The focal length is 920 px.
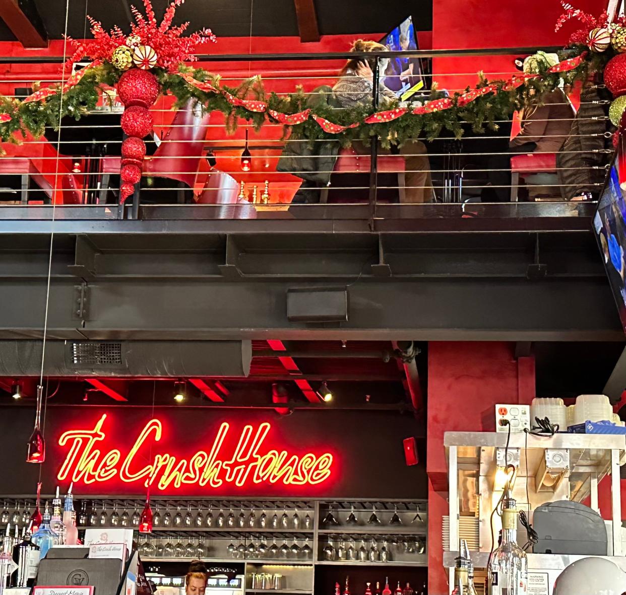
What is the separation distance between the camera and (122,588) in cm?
376

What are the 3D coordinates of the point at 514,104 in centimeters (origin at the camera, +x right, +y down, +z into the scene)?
(126, -121, 575)

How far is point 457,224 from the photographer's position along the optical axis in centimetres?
588

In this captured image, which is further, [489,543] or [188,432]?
[188,432]

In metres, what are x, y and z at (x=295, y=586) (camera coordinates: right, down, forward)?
(-0.21, 3.37, 10.73)

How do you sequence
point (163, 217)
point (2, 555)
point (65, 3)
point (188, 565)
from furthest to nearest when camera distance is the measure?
point (188, 565) → point (65, 3) → point (163, 217) → point (2, 555)

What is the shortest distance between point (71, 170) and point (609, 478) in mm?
6337

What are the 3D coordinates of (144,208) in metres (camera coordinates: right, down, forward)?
(-1.14, -0.60, 6.21)

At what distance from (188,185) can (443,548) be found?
3355mm

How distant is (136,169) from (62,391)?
6.64 m

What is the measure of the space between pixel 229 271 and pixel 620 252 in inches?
99.6

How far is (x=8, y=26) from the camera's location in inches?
382

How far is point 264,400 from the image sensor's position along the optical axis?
11.4 metres

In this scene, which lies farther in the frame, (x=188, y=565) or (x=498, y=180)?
(x=188, y=565)

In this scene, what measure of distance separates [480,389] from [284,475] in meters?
4.34

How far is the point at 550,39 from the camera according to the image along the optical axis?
8.50m

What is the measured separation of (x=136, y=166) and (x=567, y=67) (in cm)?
269

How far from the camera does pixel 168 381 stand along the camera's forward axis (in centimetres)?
1158

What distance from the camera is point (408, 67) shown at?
796 centimetres

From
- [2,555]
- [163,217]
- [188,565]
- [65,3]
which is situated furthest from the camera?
[188,565]

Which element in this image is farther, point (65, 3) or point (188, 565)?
point (188, 565)

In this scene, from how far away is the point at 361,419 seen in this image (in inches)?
447

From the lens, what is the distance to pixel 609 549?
5629mm
